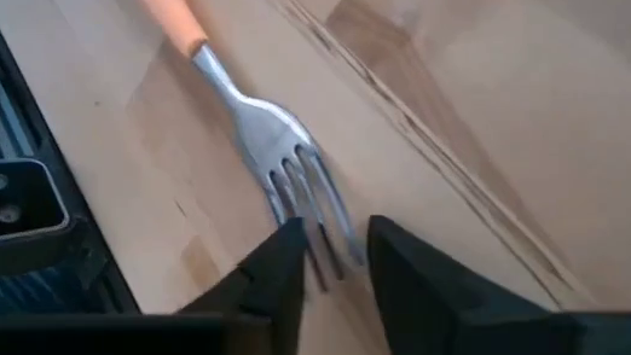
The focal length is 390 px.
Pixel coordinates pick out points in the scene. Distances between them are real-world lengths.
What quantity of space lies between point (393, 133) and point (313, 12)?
44 millimetres

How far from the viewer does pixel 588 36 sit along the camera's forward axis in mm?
80

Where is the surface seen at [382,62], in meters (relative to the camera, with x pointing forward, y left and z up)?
(0.104, -0.018, 0.031)

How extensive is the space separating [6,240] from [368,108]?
6.05 inches

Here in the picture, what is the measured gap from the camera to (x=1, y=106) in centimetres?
21.5

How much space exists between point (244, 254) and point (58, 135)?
0.133 m

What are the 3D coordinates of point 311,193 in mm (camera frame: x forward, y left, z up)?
(116, 1, -5)

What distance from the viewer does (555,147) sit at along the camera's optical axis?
0.084 meters

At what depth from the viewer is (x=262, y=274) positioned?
70 mm

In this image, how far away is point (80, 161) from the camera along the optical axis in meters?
0.184

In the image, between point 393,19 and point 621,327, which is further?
point 393,19

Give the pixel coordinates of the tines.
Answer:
(291, 170)

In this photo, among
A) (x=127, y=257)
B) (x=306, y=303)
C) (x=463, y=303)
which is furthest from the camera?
(x=127, y=257)

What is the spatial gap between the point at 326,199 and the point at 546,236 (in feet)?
0.179

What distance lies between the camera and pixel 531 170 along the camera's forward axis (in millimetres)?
87

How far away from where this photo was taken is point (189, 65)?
0.142 m

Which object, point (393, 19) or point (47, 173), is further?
point (47, 173)

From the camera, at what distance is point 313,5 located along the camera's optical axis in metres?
0.114
